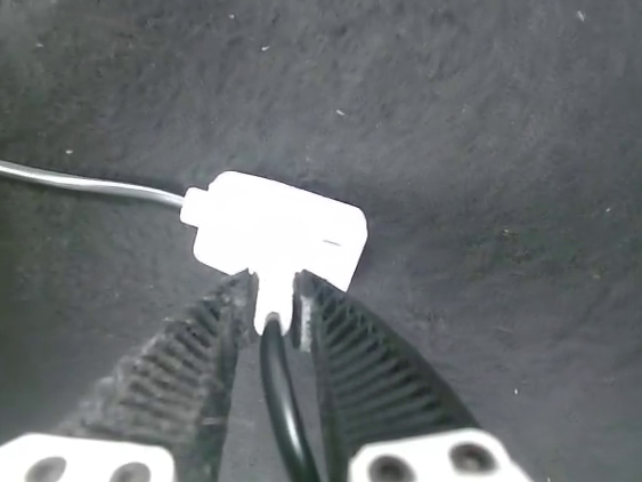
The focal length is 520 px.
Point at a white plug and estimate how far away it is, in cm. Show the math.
Position in the image: (273, 229)
Opposite edges: (198, 235), (349, 283)
Apparent size = sqrt((349 - 198)**2 + (283 - 235)**2) = 158 px
Physical size ~ 4.9 cm
Depth = focal length * physical size / apparent size = 520 * 4.9 / 158 = 16.1 cm
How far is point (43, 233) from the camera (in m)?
0.17
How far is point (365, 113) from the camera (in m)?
0.16
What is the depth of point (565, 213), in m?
0.16
